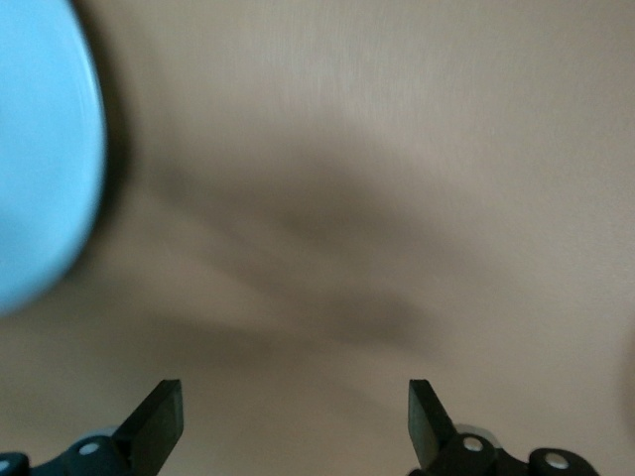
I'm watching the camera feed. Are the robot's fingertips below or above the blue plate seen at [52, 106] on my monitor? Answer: below
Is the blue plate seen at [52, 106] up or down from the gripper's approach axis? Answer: up
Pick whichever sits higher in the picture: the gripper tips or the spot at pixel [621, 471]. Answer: the gripper tips
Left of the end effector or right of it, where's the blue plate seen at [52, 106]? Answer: left
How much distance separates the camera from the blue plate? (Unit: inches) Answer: 6.8
